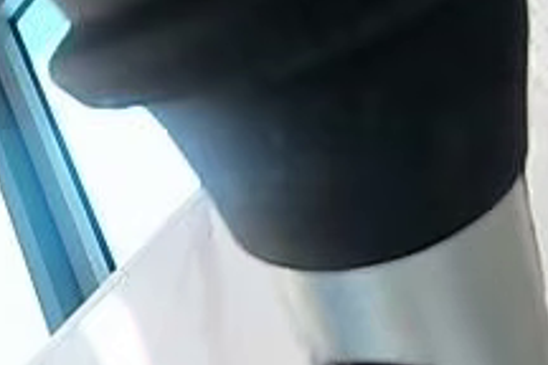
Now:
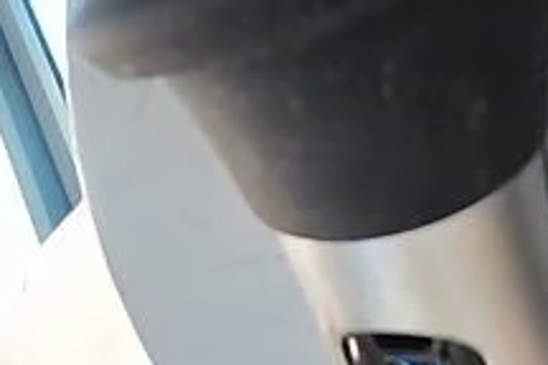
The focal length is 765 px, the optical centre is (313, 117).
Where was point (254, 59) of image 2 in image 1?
on the gripper
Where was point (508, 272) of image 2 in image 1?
moved
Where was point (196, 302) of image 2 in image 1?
out of view
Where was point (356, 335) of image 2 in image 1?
on the gripper
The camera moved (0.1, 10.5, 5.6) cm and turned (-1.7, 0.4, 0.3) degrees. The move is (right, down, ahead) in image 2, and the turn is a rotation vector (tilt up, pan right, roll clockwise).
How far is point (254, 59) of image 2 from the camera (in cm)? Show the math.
Match in image 1: it moves with the camera, so can't triangulate
Depth by eye ≈ 6.2 cm
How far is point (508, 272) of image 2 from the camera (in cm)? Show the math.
Match in image 1: it moved, so can't triangulate
Depth by eye ≈ 7.4 cm
